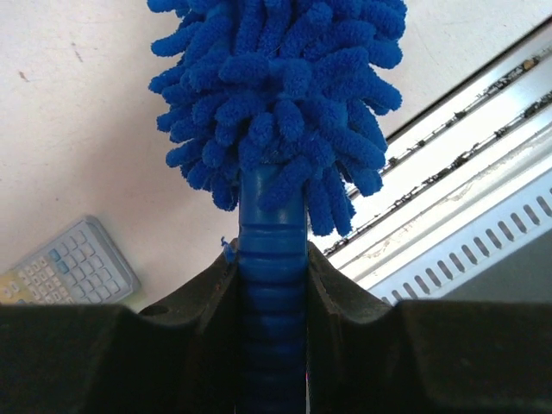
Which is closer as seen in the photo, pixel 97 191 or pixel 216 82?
pixel 216 82

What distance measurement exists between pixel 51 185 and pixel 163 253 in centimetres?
12.2

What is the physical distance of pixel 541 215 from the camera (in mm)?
262

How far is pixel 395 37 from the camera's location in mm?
111

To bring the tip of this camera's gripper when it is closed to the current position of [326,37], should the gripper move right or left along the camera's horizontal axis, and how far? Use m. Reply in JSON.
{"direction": "right", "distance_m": 0.017}

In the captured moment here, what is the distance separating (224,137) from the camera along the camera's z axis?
0.109 meters

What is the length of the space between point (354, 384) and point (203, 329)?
29mm

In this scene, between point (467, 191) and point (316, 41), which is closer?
point (316, 41)

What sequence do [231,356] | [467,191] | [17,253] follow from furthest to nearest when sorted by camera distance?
[17,253] > [467,191] > [231,356]

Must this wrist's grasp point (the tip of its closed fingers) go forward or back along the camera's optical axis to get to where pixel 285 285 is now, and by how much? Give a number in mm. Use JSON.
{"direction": "back", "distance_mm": 33}

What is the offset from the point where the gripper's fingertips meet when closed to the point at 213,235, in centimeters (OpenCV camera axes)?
(-5.3, 0.8, 14.7)

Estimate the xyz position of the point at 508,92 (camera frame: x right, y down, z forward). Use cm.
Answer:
(17.7, -8.7, 25.5)

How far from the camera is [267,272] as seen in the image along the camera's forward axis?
115mm

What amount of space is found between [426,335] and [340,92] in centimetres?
8.9

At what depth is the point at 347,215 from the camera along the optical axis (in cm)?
11.9

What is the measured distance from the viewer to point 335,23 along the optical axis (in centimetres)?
10.5

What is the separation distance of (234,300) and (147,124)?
0.232m

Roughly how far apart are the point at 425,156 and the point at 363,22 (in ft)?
0.618

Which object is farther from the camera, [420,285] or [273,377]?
[420,285]

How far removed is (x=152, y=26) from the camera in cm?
27.8

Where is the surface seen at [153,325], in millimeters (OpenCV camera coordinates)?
(-15, 15, 42)

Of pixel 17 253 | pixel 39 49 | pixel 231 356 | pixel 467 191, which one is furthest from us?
pixel 17 253

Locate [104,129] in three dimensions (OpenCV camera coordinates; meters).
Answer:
(-0.150, -0.067, 0.295)

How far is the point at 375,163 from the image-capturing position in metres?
0.111

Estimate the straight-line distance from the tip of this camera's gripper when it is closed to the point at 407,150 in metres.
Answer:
0.173

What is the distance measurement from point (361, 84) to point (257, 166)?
0.043 m

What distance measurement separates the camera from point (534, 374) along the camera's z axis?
0.097 ft
